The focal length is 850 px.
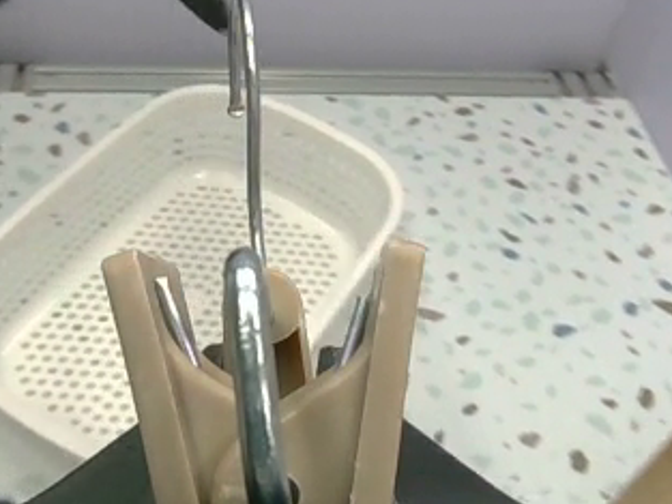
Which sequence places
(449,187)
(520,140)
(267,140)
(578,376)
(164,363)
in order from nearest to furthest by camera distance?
(164,363), (578,376), (267,140), (449,187), (520,140)

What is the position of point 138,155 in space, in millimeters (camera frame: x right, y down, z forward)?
(-171, -83, 723)

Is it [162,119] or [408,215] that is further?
[408,215]

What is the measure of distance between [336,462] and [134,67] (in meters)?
0.895

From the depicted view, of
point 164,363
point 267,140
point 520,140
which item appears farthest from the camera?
point 520,140

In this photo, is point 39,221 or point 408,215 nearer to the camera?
point 39,221

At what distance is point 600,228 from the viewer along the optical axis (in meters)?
0.822

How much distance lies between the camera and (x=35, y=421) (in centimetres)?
51.4

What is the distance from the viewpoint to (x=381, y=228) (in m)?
0.661

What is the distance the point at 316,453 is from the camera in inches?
3.12

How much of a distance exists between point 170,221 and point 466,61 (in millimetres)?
445

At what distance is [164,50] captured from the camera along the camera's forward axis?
92.4cm

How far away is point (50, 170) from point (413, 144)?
35.6 cm

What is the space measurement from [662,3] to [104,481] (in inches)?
37.25

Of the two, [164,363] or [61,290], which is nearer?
[164,363]

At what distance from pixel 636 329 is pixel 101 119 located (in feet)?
1.761

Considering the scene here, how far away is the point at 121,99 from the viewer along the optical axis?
84.9cm

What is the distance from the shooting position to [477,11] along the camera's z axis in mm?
954

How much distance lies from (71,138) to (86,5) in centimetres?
16.0

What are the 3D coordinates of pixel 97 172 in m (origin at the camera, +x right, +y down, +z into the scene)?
(-0.195, -0.065, 0.682)

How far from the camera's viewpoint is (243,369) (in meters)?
0.080

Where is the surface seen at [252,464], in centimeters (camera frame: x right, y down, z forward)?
(-0.8, 1.9, 7.6)

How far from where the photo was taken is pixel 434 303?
0.733 m
